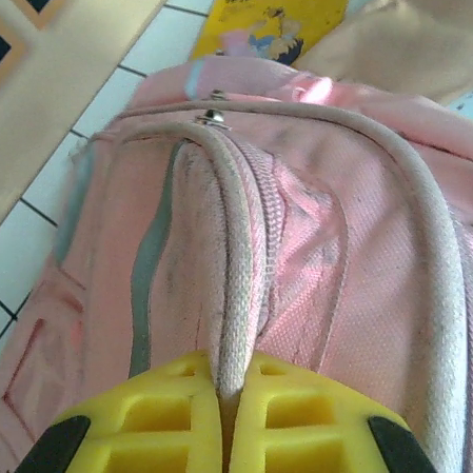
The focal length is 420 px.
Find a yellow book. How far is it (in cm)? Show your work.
Position in the image: (271, 14)
Edge pixels: (209, 16), (342, 16)
Size in the image = 342 - 209 = 133 px
Physical size ≈ 14.5 cm
Distance = focal length * physical size / size in the image = 420 * 14.5 / 133 = 45.8 cm
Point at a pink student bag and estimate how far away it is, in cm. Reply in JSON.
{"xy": [219, 175], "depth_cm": 9.7}
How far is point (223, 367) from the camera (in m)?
0.074
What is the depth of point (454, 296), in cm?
8.9
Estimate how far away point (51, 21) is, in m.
0.426
